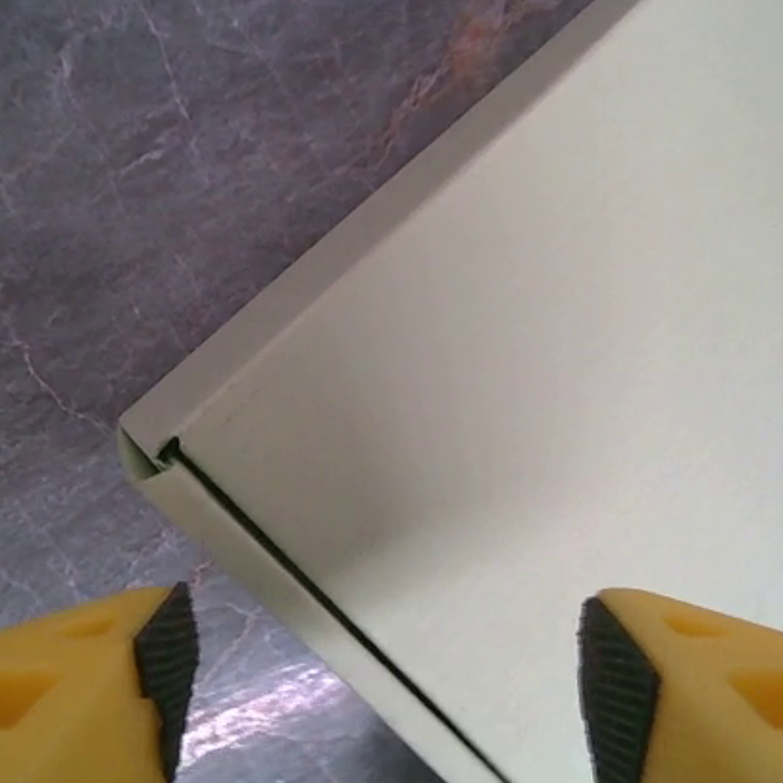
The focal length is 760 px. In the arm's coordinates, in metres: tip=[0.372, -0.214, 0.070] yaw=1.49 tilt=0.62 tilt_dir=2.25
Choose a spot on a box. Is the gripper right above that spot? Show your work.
Box: pixel (645, 335)
Where the gripper would land: (336, 581)
Offset right in the image ≈ 0.057 m
Offset up in the image ≈ 0.033 m
Image right, in the arm's axes = (cos(yaw), sin(yaw)) = (cos(1.49), sin(1.49)) = (0.081, 0.997)
Image up, in the arm's axes = (-sin(yaw), cos(yaw)) = (-0.997, 0.081)
Move = offset right × image right + offset up × image up = 0.057 × (0.081, 0.997) + 0.033 × (-0.997, 0.081) = (-0.028, 0.060) m
Target = tip + move = (0.372, -0.214) + (-0.028, 0.060) = (0.344, -0.154) m
Distance to move = √((-0.028)² + 0.060²) = 0.066 m
Lined up (within 0.02 m)? 0.066 ≥ 0.02, so no
